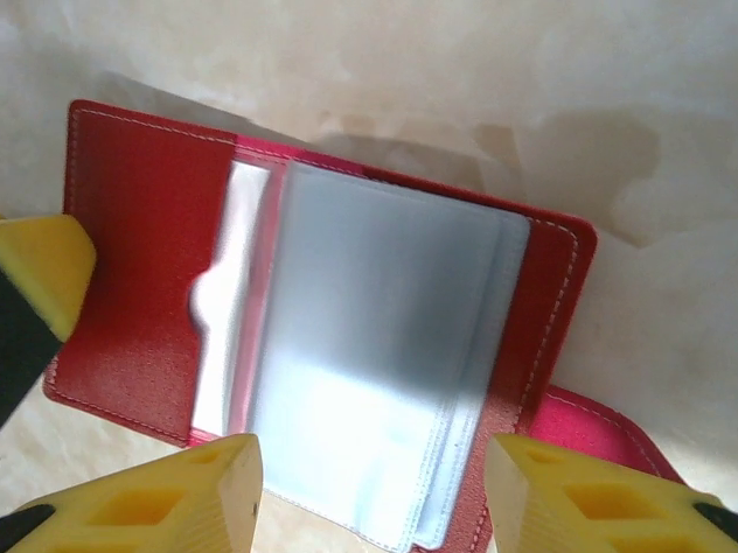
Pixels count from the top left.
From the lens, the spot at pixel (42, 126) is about 0.18 m away.
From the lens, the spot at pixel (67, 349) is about 0.16 m away.
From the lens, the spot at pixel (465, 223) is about 0.11 m away.
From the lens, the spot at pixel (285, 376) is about 0.13 m away.
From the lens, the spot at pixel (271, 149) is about 0.13 m away.
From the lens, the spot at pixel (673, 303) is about 0.10 m away.
